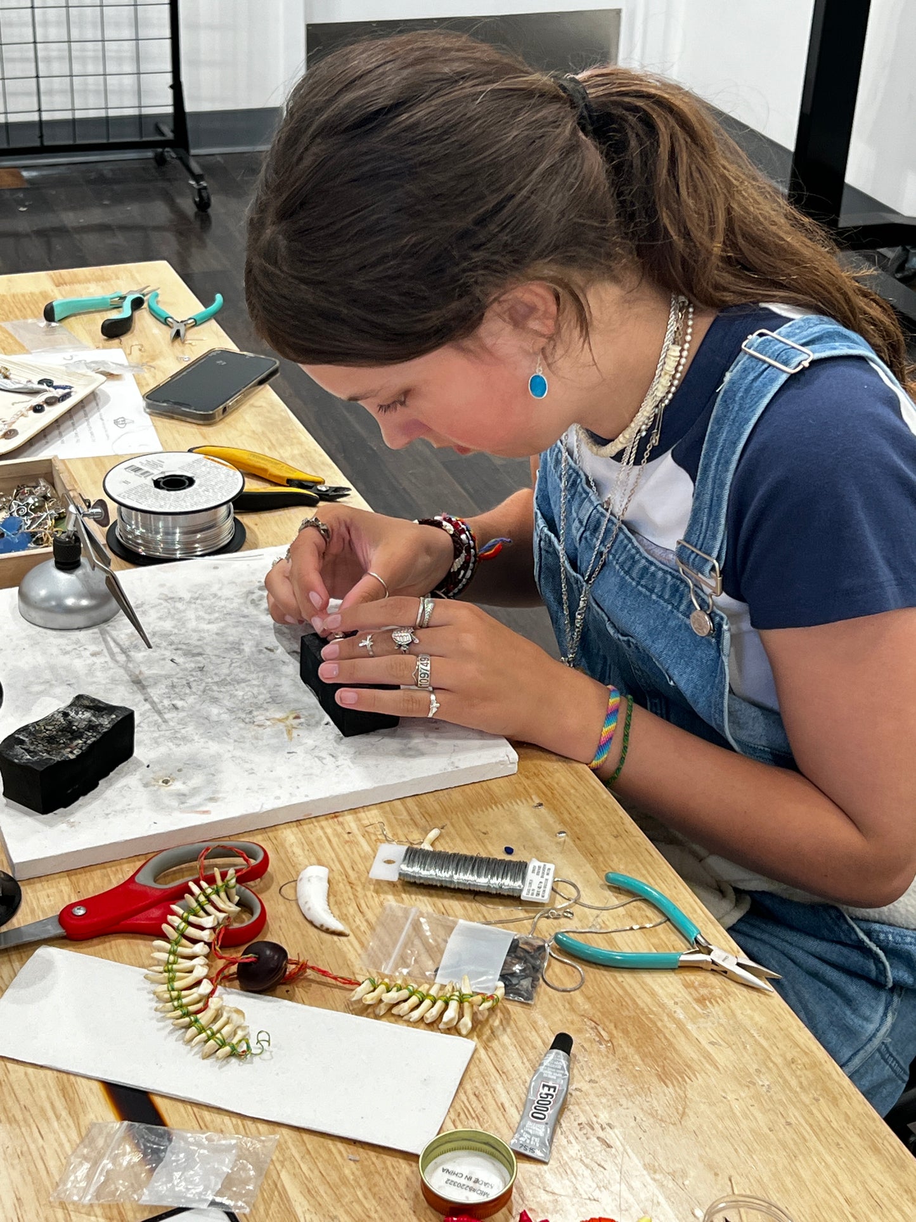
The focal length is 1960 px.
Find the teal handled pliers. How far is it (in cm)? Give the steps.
Location: (668, 958)
Endpoints: (556, 934), (778, 973)
Size in the image = √((778 − 556)² + (973 − 934)²) = 225 px
Physical size ≈ 12.8 cm
Depth = focal length × physical size ÷ size in the image = 1960 × 12.8 ÷ 225 = 111.5 cm
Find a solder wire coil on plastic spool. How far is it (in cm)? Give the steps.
Location: (174, 505)
Endpoints: (116, 505), (231, 505)
Size in the image = 231 − 116 = 115 px
Physical size ≈ 8.5 cm
Depth = focal length × physical size ÷ size in the image = 1960 × 8.5 ÷ 115 = 144.9 cm
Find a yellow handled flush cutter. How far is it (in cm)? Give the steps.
Location: (274, 474)
Endpoints: (191, 451), (341, 500)
Size in the image = √((341 − 191)² + (500 − 451)²) = 158 px
Physical size ≈ 12.6 cm
Depth = focal length × physical size ÷ size in the image = 1960 × 12.6 ÷ 158 = 156.3 cm
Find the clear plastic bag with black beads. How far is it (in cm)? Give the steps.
Location: (453, 952)
Endpoints: (370, 937), (541, 967)
Size in the image = √((541 − 370)² + (967 − 937)²) = 174 px
Physical size ≈ 9.9 cm
Depth = focal length × physical size ÷ size in the image = 1960 × 9.9 ÷ 174 = 111.5 cm
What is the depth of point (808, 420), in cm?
119.4
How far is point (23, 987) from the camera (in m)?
1.089
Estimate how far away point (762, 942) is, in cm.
128.9
